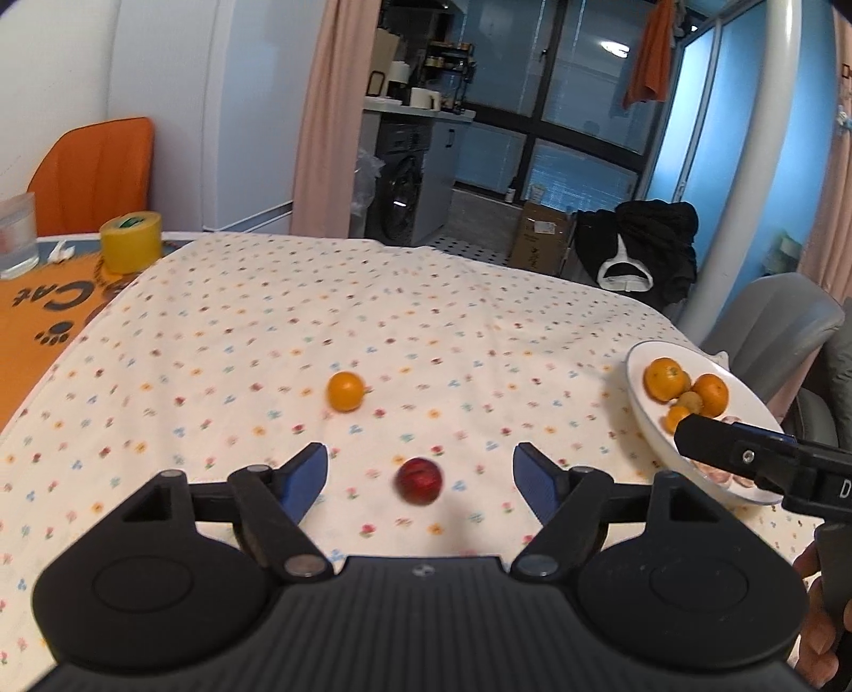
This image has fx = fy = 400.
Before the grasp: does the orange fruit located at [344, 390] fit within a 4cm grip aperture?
yep
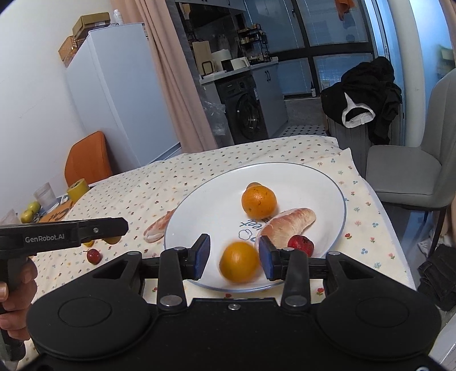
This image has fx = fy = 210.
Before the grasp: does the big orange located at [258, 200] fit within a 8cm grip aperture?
yep
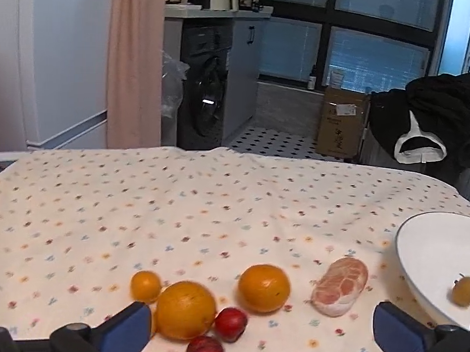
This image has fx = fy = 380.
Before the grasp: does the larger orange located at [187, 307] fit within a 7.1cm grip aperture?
yep
